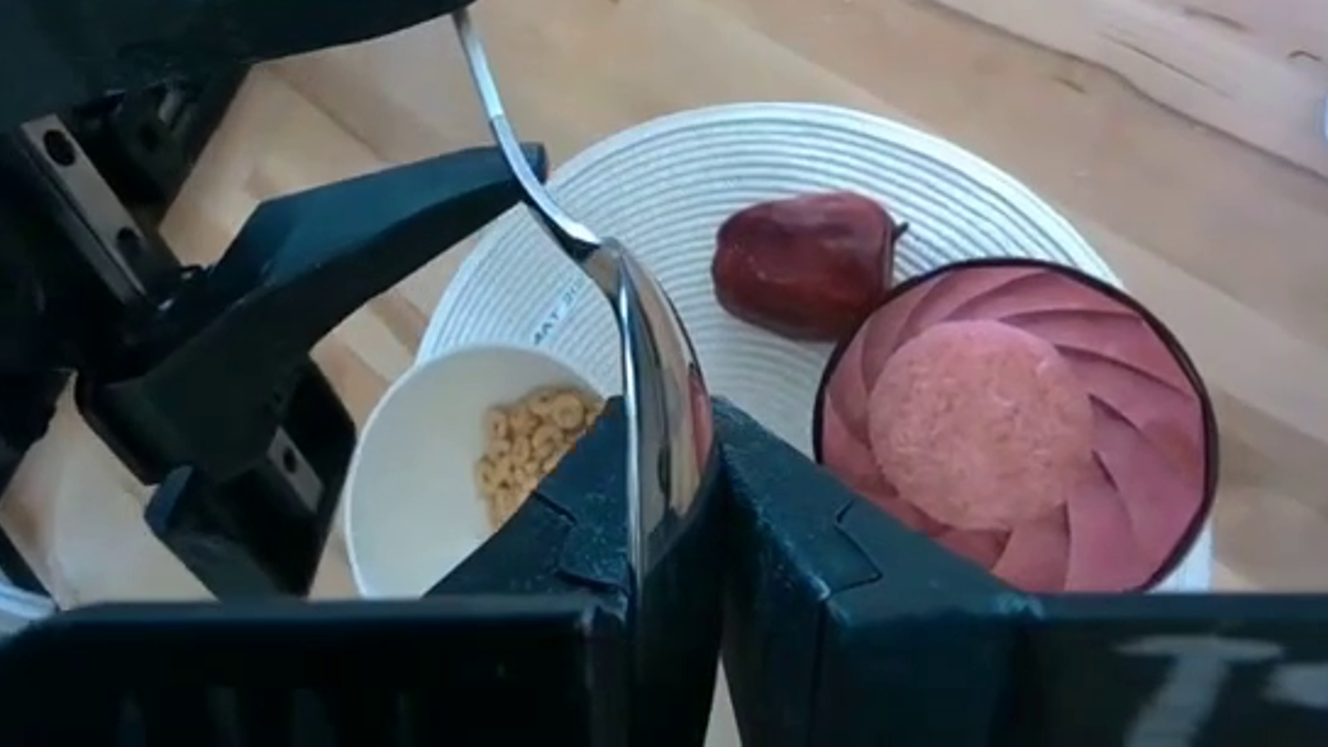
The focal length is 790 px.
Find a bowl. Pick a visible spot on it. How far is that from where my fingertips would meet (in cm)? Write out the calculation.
Where the fingertips would meet: pixel (694, 446), depth ≈ 10.9 cm
Bowl: pixel (416, 518), depth ≈ 38.3 cm
Ahead = object depth − fingertip depth = 38.3 − 10.9 = 27.4 cm
Right of the fingertips ≈ -10.9 cm
Down from the fingertips ≈ 8.2 cm
Distance = √(ahead² + right² + down²) = √(27.4² + (-10.9)² + 8.2²) = 30.6 cm
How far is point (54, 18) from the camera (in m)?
0.11
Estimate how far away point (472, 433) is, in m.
0.41
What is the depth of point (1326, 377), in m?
0.30
